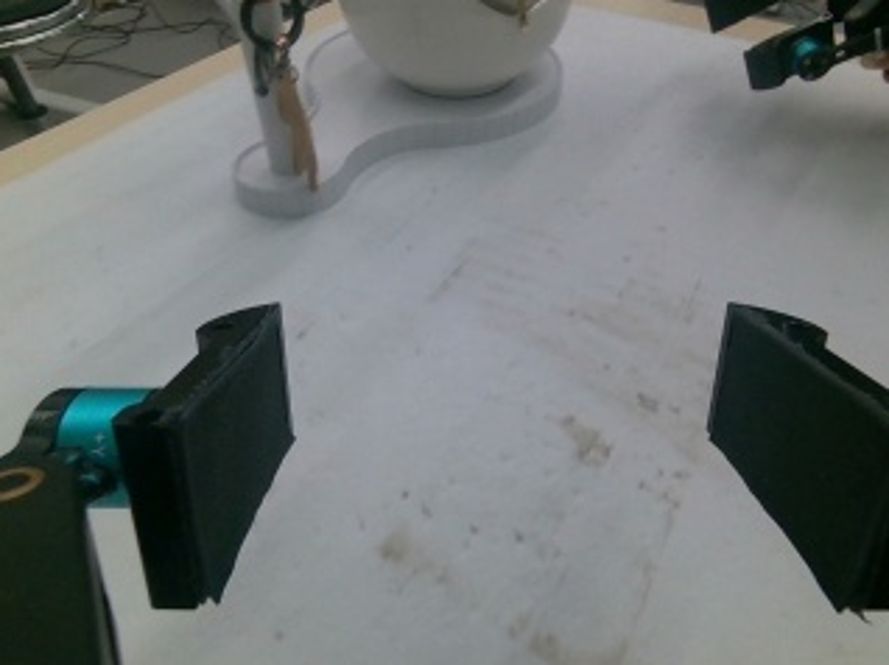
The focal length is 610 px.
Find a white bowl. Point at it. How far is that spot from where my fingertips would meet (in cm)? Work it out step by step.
Where the fingertips would meet: at (499, 375), depth ≈ 11.4 cm
White bowl: at (454, 46), depth ≈ 32.0 cm
Ahead = object depth − fingertip depth = 32.0 − 11.4 = 20.6 cm
Right of the fingertips ≈ -0.6 cm
Down from the fingertips ≈ -16.1 cm
Distance = √(ahead² + right² + down²) = √(20.6² + (-0.6)² + (-16.1)²) = 26.2 cm
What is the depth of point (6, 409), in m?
0.219
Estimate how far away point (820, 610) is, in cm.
17.3
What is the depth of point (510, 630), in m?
0.169
